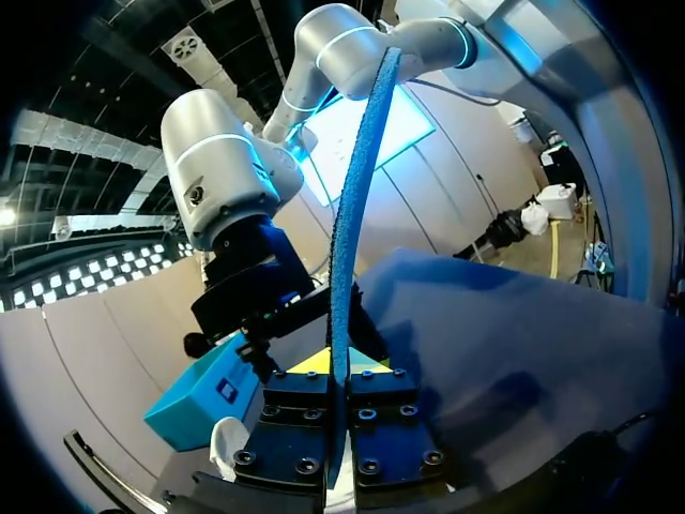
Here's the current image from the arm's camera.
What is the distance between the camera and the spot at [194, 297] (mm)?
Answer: 2305 millimetres
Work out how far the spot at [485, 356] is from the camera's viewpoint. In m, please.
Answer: 0.22 metres
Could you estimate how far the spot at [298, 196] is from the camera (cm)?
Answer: 219 centimetres
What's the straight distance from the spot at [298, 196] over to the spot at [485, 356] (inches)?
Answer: 87 inches
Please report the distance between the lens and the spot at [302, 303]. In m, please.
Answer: 0.17 metres
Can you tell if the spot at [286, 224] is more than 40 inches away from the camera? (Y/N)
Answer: Y
